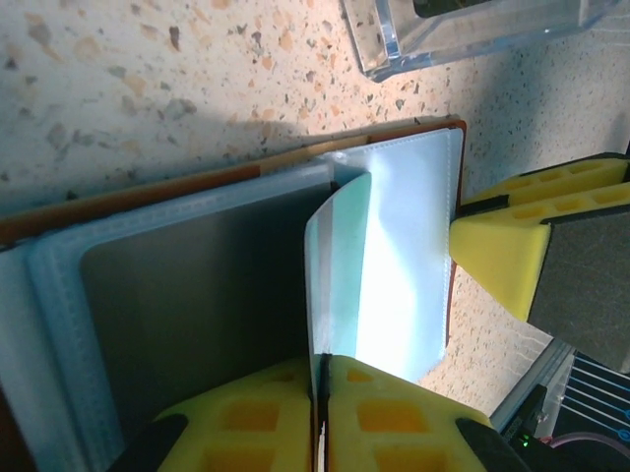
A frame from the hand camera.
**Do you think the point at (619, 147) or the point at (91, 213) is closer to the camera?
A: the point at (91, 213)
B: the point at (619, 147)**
A

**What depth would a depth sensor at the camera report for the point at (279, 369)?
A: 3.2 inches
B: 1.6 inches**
A

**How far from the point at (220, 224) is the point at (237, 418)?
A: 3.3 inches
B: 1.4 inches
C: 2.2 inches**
B

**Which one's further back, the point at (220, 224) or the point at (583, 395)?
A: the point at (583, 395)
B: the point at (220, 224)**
A

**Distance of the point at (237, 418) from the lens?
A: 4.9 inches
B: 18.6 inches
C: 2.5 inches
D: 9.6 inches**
C

